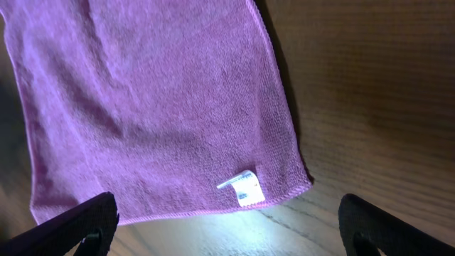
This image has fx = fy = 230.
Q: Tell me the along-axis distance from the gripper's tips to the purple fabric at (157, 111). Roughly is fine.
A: 11 centimetres
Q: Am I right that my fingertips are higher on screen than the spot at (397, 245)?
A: Yes
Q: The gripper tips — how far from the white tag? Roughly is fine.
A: 7 centimetres
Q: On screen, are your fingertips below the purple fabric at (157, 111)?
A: Yes
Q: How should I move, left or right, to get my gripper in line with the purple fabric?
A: Left
